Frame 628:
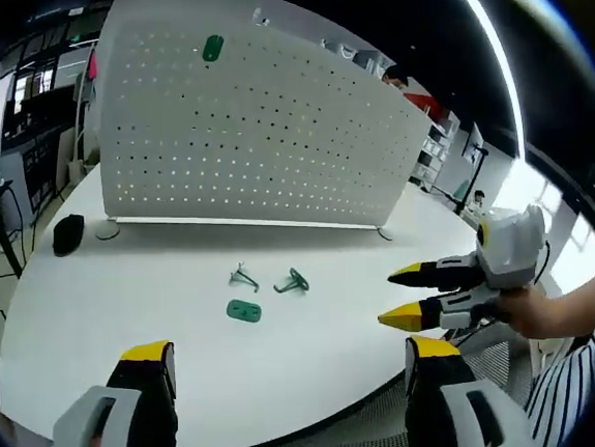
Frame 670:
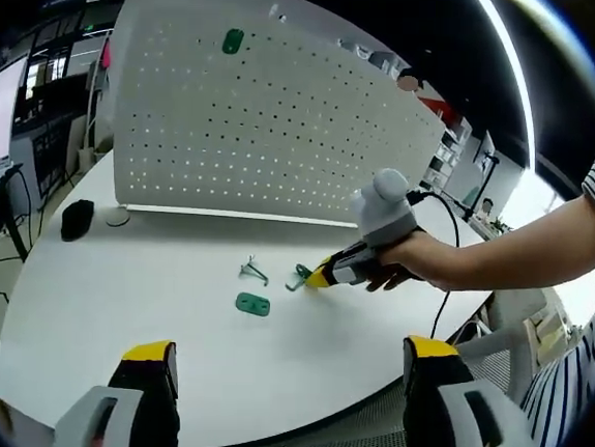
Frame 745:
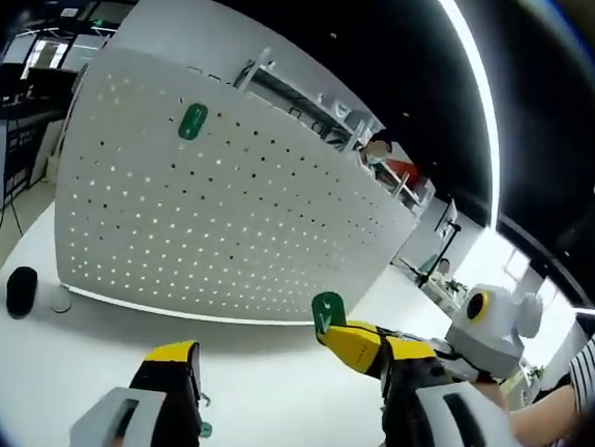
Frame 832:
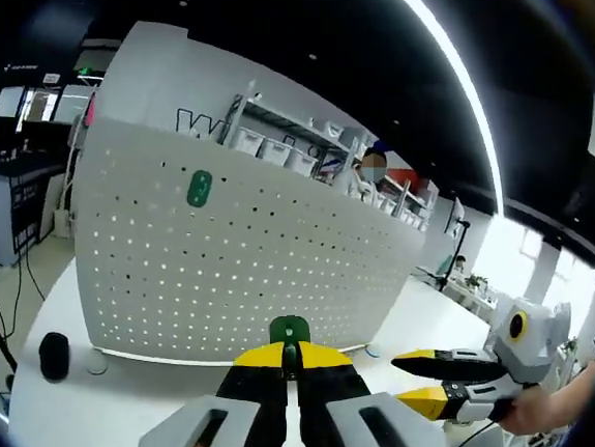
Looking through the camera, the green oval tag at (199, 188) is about 9.6 inches away.
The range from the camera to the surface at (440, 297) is 56.1 inches.
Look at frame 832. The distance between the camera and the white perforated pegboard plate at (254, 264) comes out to 12.3 inches.
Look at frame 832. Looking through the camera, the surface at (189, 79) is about 77.9 inches away.
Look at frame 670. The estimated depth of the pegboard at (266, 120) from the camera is 13.2 inches.
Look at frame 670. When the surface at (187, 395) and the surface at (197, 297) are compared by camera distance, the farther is the surface at (197, 297).
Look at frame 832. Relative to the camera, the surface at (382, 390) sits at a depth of 15.2 inches.
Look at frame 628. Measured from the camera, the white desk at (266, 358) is 8.6 inches away.
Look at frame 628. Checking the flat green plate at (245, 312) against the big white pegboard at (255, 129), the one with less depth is the flat green plate.
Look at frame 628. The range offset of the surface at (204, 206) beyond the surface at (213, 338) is 6.5 inches.
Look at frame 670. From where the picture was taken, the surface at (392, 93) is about 14.5 inches away.
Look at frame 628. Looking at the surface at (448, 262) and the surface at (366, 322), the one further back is the surface at (366, 322).
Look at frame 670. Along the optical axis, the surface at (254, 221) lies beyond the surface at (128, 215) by 4.8 inches.
